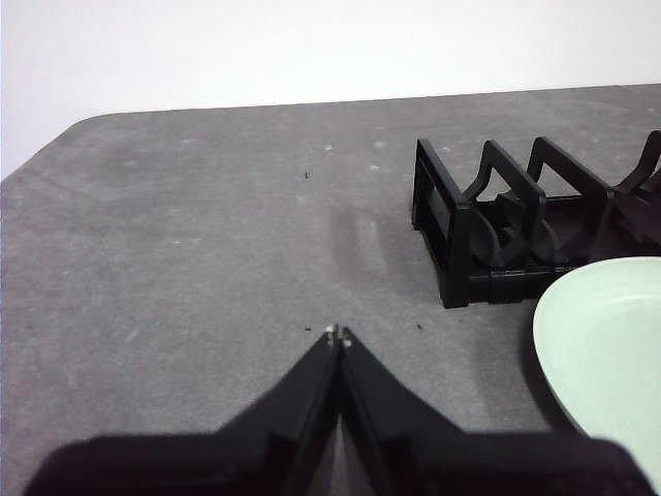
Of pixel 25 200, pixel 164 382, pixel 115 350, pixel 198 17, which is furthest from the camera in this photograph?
pixel 198 17

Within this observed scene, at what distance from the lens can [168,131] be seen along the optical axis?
0.633 metres

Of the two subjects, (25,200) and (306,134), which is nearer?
(25,200)

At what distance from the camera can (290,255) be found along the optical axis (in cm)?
37.6

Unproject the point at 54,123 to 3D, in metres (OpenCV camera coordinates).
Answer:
(-0.427, -0.188, 0.709)

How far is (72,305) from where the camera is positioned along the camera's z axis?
333mm

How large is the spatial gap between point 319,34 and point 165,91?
0.244 m

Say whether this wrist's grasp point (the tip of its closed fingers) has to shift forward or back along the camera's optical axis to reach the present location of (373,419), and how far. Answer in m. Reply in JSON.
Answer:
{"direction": "back", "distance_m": 0.050}

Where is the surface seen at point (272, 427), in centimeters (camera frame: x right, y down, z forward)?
(-1.1, 3.0, 8.0)

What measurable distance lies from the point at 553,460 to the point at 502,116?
2.136ft

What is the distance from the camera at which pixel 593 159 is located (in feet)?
1.686

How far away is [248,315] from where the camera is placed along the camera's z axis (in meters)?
0.317

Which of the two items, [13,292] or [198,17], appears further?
[198,17]

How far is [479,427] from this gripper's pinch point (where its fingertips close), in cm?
14.5

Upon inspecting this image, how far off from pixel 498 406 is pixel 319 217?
0.754 feet

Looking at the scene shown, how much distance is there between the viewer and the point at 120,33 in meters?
0.661

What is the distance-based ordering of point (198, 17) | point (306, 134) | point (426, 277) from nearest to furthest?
point (426, 277) < point (306, 134) < point (198, 17)

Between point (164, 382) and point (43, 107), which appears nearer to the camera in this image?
point (164, 382)

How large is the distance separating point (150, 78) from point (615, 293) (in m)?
0.660

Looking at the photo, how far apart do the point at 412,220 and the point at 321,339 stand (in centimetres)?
30.1

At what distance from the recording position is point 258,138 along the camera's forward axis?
60.0 centimetres

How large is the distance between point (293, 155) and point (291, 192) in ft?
0.318

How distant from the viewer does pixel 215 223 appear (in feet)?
1.381

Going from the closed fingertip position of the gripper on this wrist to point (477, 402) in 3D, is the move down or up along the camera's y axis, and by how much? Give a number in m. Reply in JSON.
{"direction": "down", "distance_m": 0.056}

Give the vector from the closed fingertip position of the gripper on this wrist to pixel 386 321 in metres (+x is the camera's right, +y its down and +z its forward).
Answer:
(0.032, 0.021, 0.175)

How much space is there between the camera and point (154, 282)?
351mm

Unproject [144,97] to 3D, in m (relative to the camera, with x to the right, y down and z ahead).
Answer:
(-0.291, -0.226, 0.705)
